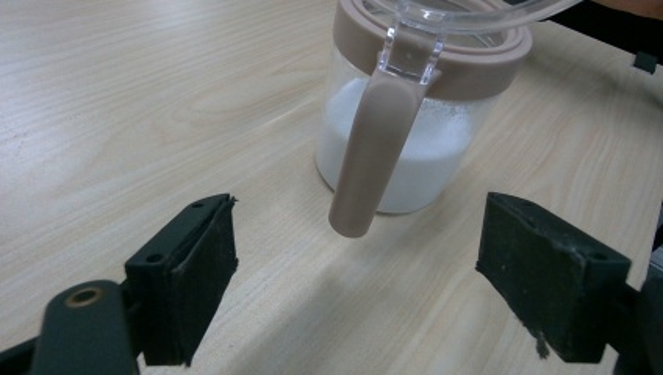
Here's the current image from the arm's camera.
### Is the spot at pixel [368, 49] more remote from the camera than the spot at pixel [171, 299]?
Yes

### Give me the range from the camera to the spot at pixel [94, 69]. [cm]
22.4 centimeters

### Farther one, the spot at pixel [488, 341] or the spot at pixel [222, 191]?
The spot at pixel [222, 191]

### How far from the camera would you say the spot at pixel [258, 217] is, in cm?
16.9 centimeters

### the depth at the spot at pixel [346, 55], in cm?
13.0 centimeters

